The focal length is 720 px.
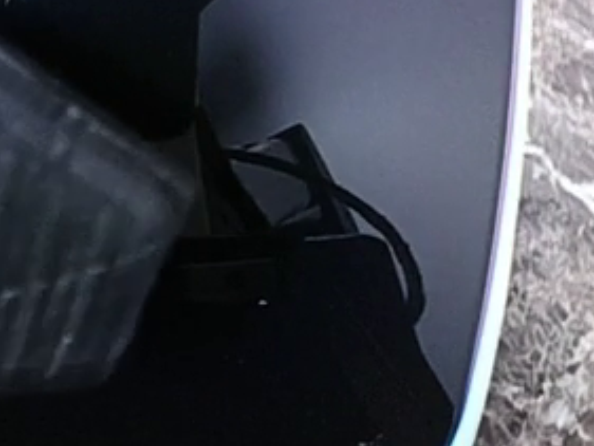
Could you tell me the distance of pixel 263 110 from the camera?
0.07 meters

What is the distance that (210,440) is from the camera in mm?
79

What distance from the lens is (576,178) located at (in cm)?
29.4

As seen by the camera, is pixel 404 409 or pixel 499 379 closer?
pixel 404 409

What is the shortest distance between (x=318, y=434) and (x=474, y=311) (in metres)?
0.02

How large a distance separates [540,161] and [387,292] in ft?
0.78

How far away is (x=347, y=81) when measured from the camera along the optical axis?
2.83 inches

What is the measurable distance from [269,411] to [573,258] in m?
0.23

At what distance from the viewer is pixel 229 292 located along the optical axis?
2.92 inches

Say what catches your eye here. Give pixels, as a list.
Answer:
- phone (216,49)

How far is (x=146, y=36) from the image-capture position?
6.2cm

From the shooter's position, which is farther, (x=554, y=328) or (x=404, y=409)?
(x=554, y=328)

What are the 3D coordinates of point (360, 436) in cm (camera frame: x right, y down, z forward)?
(0.8, 2.5, 8.4)

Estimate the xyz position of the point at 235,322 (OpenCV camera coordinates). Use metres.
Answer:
(-0.006, 0.010, 0.076)

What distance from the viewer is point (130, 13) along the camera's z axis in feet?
0.20

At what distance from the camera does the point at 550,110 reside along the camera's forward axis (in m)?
0.31

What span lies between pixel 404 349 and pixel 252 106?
3.3 centimetres
